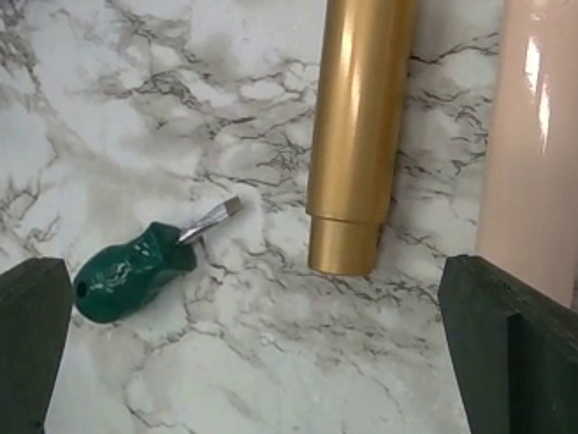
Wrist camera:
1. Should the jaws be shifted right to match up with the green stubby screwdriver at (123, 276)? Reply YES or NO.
NO
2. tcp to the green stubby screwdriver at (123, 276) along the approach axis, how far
8.8 centimeters
